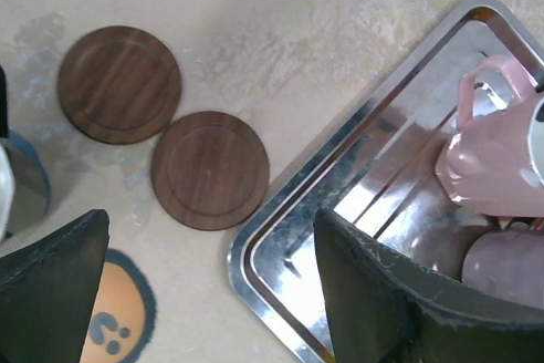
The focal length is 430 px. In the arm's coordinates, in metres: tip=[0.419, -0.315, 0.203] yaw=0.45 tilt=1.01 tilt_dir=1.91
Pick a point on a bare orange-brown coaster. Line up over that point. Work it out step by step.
Bare orange-brown coaster: at (122, 324)
Going straight down, the gripper lands at: (179, 220)
Gap right in the image ≈ -0.039 m
Gap up in the image ≈ -0.073 m
Image right, in the arm's axes = (cos(yaw), sin(yaw)) = (cos(0.45), sin(0.45)) = (0.900, 0.435)
Image up, in the arm's axes = (-sin(yaw), cos(yaw)) = (-0.435, 0.900)
Move = gap right × image right + gap up × image up = -0.039 × (0.900, 0.435) + (-0.073) × (-0.435, 0.900) = (-0.003, -0.083) m
New position = tip + move = (0.419, -0.315) + (-0.003, -0.083) = (0.416, -0.398) m
Length of the move = √((-0.003)² + (-0.083)²) = 0.083 m
Lined up before moving (within 0.02 m)? 0.083 ≥ 0.02, so no
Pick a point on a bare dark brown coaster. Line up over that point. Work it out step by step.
Bare dark brown coaster: at (119, 84)
Going straight down, the gripper lands at: (179, 220)
Gap right in the image ≈ -0.046 m
Gap up in the image ≈ 0.100 m
Image right, in the arm's axes = (cos(yaw), sin(yaw)) = (cos(0.45), sin(0.45)) = (0.900, 0.435)
Image up, in the arm's axes = (-sin(yaw), cos(yaw)) = (-0.435, 0.900)
Move = gap right × image right + gap up × image up = -0.046 × (0.900, 0.435) + 0.100 × (-0.435, 0.900) = (-0.085, 0.070) m
New position = tip + move = (0.419, -0.315) + (-0.085, 0.070) = (0.334, -0.245) m
Length of the move = √((-0.085)² + 0.070²) = 0.110 m
Lined up before moving (within 0.02 m)? 0.110 ≥ 0.02, so no
